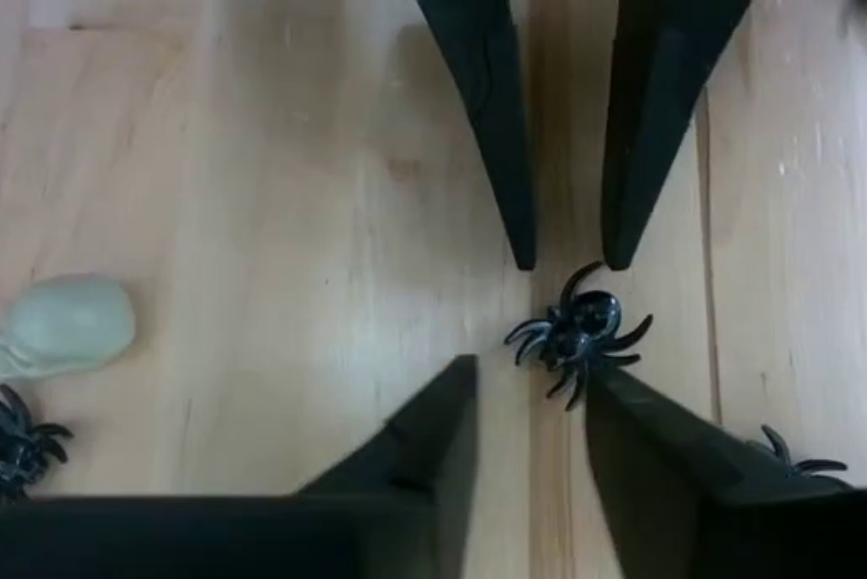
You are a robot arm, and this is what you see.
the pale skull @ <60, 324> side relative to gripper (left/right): Left.
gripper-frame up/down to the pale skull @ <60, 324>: Up 12 mm.
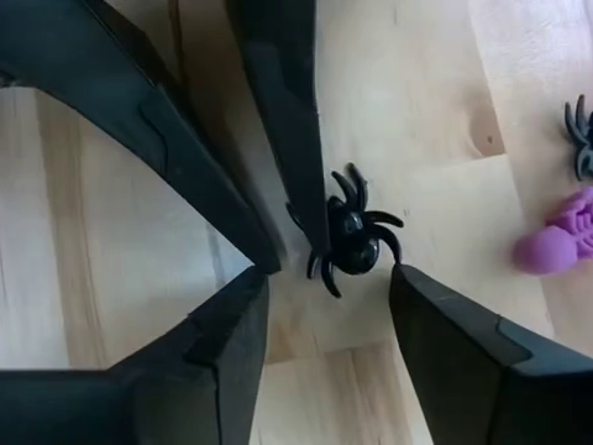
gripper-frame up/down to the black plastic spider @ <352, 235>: Up 14 mm.
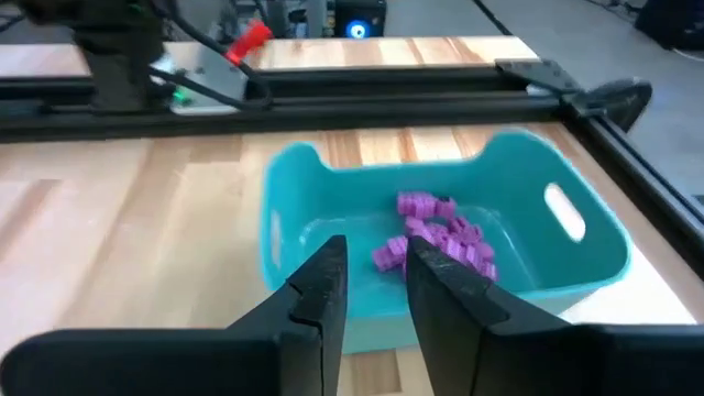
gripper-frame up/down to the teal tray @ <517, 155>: Up 5 mm.
